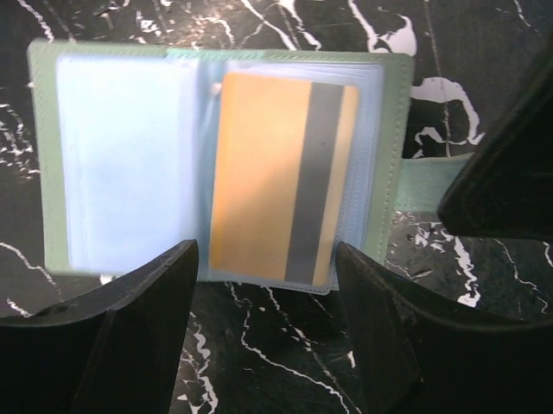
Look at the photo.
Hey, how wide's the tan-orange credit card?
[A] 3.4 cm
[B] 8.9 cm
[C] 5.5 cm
C
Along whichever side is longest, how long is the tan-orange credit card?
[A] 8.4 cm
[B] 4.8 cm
A
